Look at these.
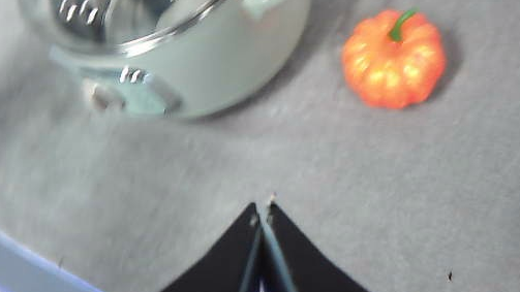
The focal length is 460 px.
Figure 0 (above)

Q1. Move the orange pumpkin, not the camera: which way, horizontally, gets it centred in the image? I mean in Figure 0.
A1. left

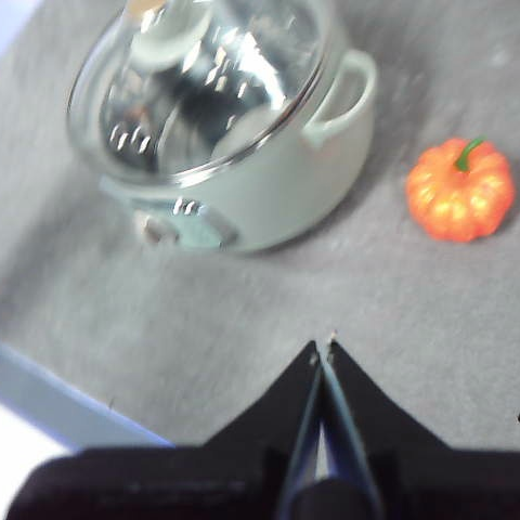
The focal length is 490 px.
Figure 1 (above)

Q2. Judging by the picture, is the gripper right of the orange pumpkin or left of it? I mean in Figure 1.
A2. left

